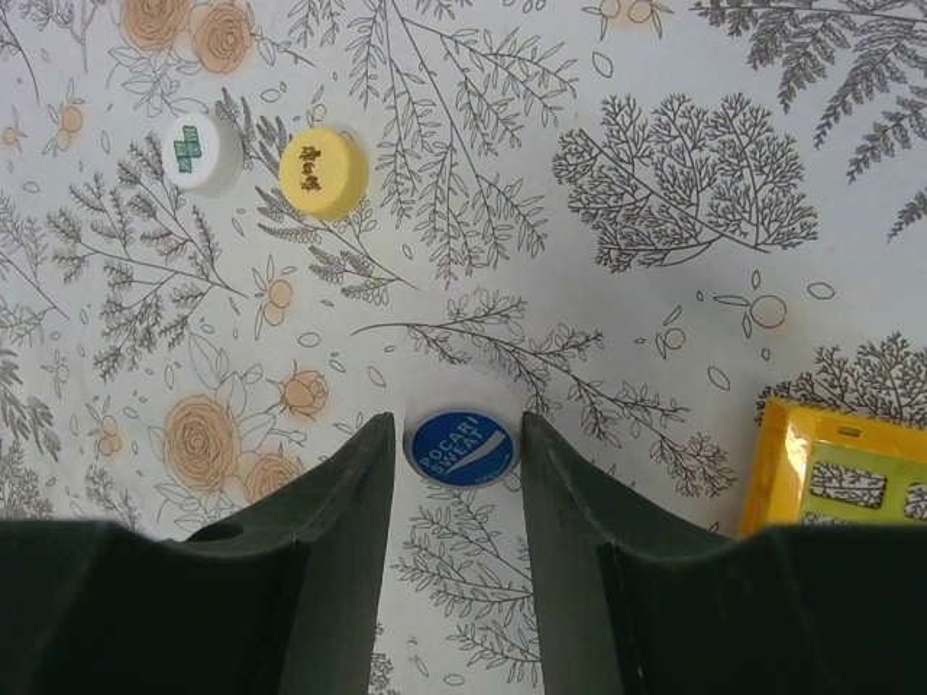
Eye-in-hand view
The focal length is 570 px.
Estimate how far from the lens the yellowish cap is.
Options: 193 millimeters | 321 millimeters | 537 millimeters | 115 millimeters

193 millimeters

how wide would u say the yellowish cap is
Options: 75 millimeters | 117 millimeters | 48 millimeters | 30 millimeters

30 millimeters

